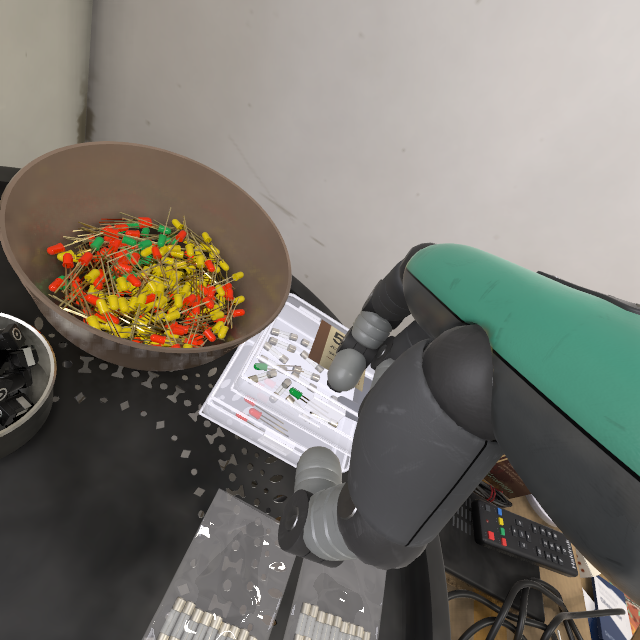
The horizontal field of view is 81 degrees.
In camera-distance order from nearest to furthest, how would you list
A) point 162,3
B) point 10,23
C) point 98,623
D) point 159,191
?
point 98,623 → point 159,191 → point 10,23 → point 162,3

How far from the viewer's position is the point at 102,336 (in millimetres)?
169

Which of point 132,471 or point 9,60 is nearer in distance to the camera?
point 132,471

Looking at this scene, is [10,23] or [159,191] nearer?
[159,191]

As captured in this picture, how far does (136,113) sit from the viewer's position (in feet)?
1.363

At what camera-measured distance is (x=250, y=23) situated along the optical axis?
328 millimetres

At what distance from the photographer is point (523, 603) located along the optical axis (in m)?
0.390

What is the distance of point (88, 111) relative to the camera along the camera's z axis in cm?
43.0

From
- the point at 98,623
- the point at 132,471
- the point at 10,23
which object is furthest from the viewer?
the point at 10,23

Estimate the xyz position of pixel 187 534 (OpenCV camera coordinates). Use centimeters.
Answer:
(-7.4, 11.9, 20.9)

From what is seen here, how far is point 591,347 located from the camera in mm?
71

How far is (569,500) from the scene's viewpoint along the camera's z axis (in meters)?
0.067

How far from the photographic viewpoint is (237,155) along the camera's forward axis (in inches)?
16.32

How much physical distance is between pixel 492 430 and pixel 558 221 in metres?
0.357

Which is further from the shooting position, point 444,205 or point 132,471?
point 444,205

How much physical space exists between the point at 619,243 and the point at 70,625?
0.494m

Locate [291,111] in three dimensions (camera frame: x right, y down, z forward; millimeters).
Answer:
(-28, -204, 368)

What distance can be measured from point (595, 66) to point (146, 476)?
422 mm

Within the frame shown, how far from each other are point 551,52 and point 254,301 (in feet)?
0.965

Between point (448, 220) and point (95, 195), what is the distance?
0.321 metres

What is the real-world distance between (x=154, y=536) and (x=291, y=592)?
0.281ft

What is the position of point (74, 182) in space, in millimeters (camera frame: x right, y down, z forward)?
(-151, -84, 231)

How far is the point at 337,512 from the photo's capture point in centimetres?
12.2
